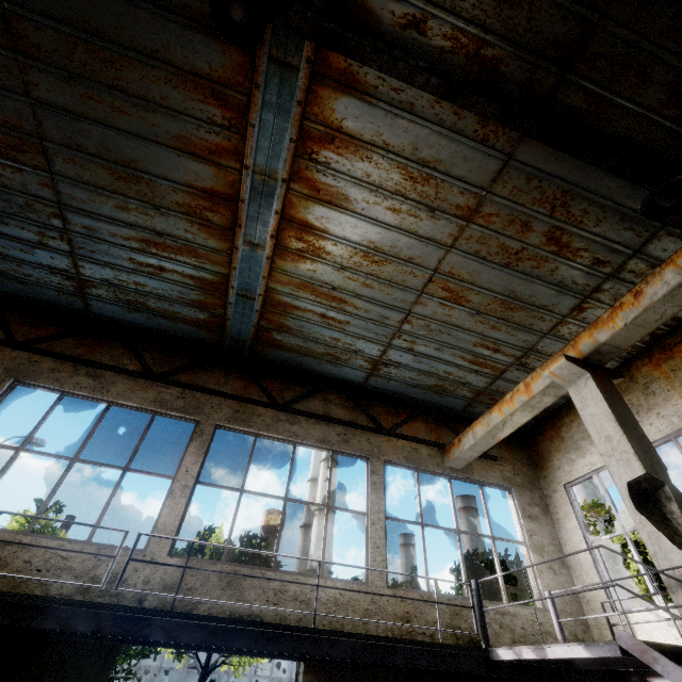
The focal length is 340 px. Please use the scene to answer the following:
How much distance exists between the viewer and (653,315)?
5.09 metres

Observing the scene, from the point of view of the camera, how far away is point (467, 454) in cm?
841

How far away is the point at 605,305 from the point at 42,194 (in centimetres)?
1123

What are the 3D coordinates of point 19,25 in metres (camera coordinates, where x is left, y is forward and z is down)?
(4.34, 4.61, -4.27)

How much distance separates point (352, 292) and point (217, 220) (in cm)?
303

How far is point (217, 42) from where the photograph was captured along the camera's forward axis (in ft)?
15.2

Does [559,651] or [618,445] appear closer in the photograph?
[559,651]

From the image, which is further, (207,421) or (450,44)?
(207,421)

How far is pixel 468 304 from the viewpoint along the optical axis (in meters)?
7.40

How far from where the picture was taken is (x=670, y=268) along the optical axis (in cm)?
484

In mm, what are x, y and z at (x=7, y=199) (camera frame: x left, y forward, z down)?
(6222, 6371, -2638)

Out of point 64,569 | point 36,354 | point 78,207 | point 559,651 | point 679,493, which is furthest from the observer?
point 36,354

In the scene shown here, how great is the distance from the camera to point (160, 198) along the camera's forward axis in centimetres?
624

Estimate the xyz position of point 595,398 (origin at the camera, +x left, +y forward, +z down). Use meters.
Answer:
(-4.03, 5.41, 0.90)

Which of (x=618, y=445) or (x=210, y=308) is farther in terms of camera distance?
(x=210, y=308)

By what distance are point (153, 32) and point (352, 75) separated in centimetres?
272

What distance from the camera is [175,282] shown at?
759 centimetres

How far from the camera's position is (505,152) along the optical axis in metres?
5.32

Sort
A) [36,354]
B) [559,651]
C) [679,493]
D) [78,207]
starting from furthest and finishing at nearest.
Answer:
[36,354]
[78,207]
[679,493]
[559,651]

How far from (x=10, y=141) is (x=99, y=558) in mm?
7039

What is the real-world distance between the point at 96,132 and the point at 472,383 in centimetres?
950

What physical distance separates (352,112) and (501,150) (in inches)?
93.7

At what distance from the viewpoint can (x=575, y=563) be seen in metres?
7.99
